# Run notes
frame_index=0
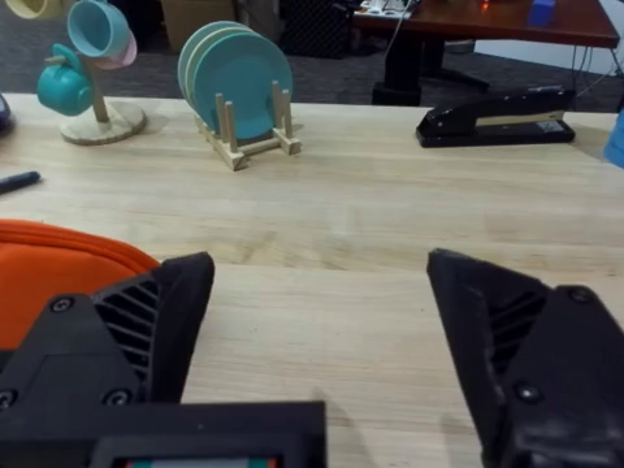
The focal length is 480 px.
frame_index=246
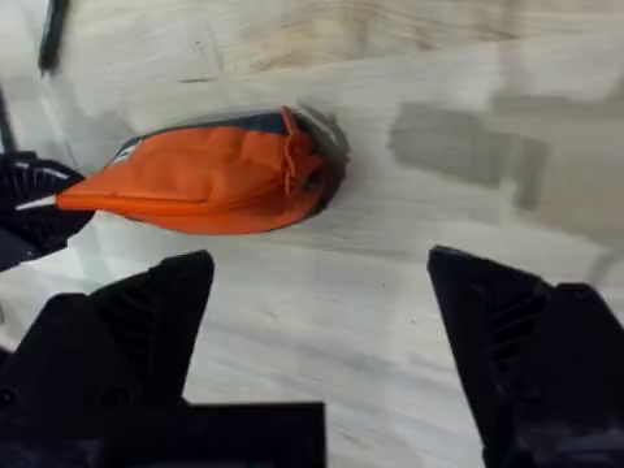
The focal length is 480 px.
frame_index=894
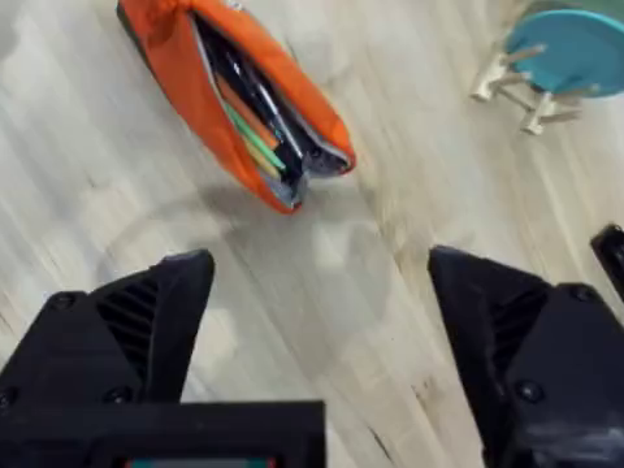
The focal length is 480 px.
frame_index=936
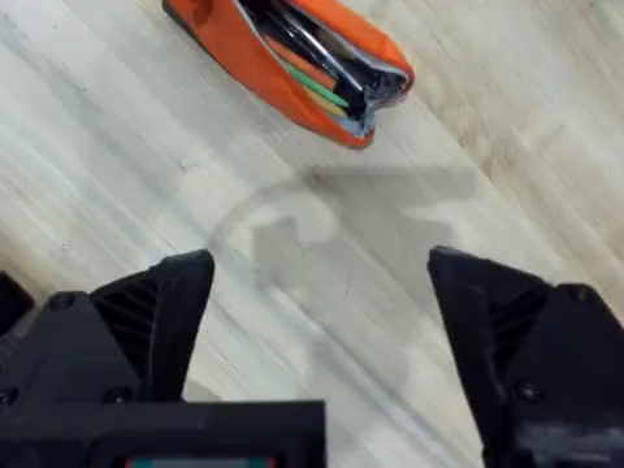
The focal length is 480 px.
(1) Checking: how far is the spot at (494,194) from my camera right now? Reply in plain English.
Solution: From the lens, the spot at (494,194) is about 46.8 centimetres away.
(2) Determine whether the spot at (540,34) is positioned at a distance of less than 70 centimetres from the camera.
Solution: yes
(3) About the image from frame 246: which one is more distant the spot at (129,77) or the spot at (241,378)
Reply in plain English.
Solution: Of the spot at (129,77) and the spot at (241,378), the camera is farther from the spot at (241,378).
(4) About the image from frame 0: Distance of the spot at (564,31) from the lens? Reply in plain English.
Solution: The spot at (564,31) lies at roughly 117.3 centimetres from the camera.
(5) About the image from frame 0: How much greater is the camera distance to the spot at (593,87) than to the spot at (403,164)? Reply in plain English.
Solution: Along the optical axis, the spot at (593,87) is offset behind the spot at (403,164) by 215.2 centimetres.
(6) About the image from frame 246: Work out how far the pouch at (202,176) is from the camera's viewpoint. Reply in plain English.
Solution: The photo places the pouch at (202,176) at a depth of 29.2 centimetres.
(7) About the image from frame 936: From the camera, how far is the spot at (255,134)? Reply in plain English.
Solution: The spot at (255,134) has a depth from the camera of 45.3 centimetres.
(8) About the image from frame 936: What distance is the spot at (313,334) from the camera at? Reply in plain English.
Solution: The photo places the spot at (313,334) at a depth of 48.8 centimetres.
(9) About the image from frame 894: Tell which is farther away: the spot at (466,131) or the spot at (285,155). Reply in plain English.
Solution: Ranking the spot at (466,131) and the spot at (285,155) by depth, the farther comes out as the spot at (466,131).
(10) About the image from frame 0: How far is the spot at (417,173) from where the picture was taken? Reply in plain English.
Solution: The spot at (417,173) is at a depth of 50.9 centimetres.
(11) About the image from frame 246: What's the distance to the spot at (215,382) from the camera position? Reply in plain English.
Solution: Measured from the camera, the spot at (215,382) is 54.7 centimetres away.
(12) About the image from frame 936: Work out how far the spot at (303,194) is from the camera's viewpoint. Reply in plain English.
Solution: Along the camera's viewing axis, the spot at (303,194) is 46.4 centimetres out.
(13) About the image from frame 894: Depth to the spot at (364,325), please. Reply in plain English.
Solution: The spot at (364,325) appears at a camera distance of 48.5 centimetres.
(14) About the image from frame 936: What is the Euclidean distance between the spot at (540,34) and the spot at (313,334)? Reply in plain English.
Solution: From the spot at (540,34) to the spot at (313,334) it is 36.4 centimetres.
